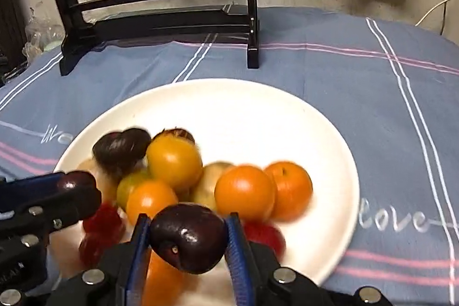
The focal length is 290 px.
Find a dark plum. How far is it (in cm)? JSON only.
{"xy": [187, 235], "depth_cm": 10.1}
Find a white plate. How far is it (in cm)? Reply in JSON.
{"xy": [239, 121], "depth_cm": 28.9}
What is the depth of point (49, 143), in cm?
31.2
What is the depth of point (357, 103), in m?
0.290
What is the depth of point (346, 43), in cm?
39.3
